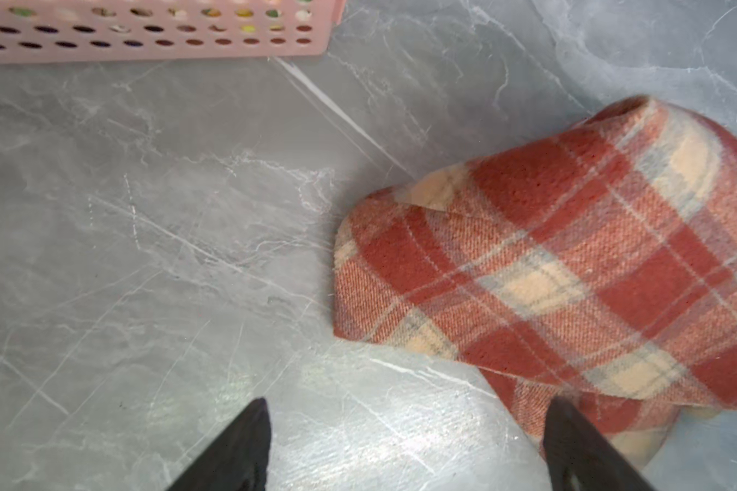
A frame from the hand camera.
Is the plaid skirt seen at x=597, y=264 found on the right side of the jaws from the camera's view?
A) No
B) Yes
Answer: B
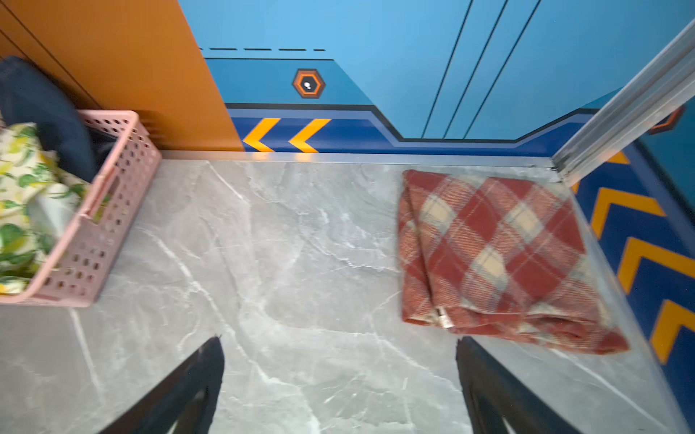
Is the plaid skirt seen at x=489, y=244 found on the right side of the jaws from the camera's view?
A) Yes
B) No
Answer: A
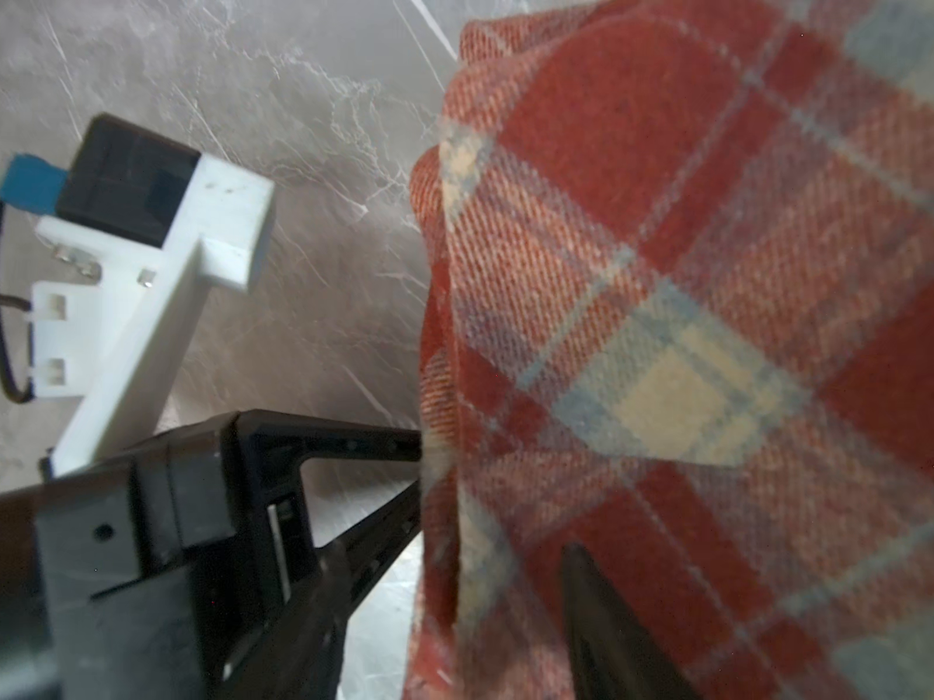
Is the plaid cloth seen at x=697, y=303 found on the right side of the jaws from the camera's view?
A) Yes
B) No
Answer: A
